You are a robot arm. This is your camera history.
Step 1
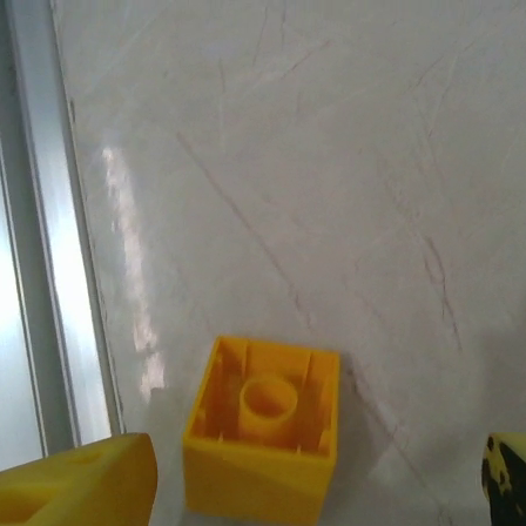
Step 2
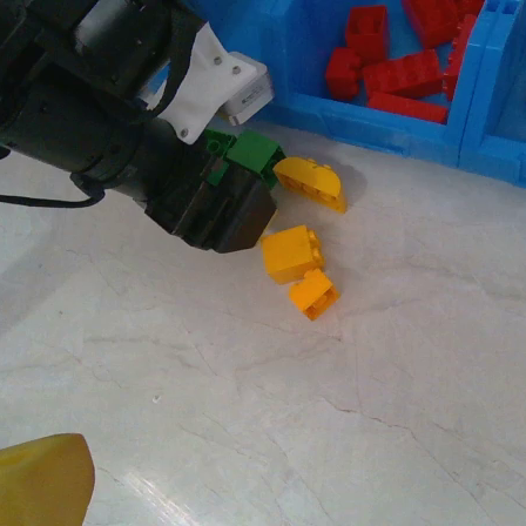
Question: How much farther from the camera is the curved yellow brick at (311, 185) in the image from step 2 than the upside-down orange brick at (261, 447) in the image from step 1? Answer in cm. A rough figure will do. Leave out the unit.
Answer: 27

